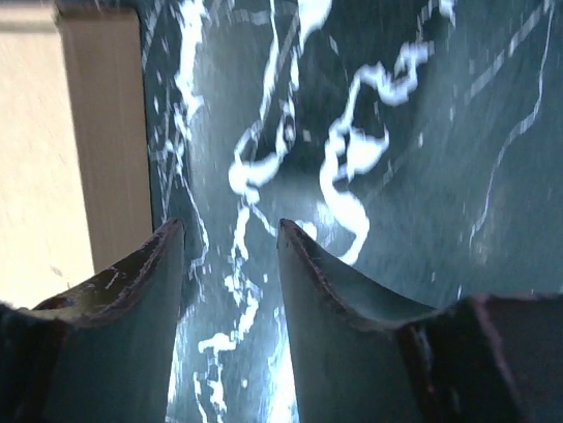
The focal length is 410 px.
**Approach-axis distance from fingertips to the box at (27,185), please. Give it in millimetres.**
12 mm

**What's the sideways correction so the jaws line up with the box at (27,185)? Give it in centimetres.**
7.5 cm left

